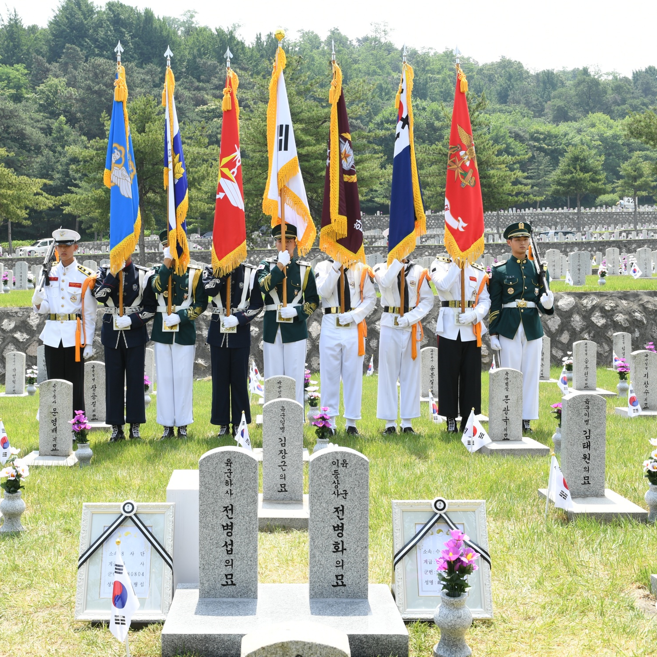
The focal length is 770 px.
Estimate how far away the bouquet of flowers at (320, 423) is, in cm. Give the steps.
Opposite edges: (322, 407), (326, 439)
True span ≈ 31.9 cm
Span in the image = √((326 - 322)² + (439 - 407)²) = 32 px
Depth = focal length × true span / span in the image = 770 × 31.9 / 32 = 767.6 cm
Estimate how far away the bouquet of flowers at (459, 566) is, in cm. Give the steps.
Opposite edges: (468, 537), (443, 591)
True span ≈ 30.3 cm
Span in the image = √((468 - 443)² + (591 - 537)²) = 60 px
Depth = focal length × true span / span in the image = 770 × 30.3 / 60 = 388.9 cm
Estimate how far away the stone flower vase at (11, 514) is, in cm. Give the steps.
Opposite edges: (12, 493), (12, 532)
True span ≈ 31.0 cm
Span in the image = 532 - 493 = 39 px
Depth = focal length × true span / span in the image = 770 × 31.0 / 39 = 612.1 cm
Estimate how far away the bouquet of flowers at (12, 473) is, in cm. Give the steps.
Opposite edges: (14, 457), (14, 494)
True span ≈ 28.6 cm
Span in the image = 494 - 457 = 37 px
Depth = focal length × true span / span in the image = 770 × 28.6 / 37 = 595.2 cm
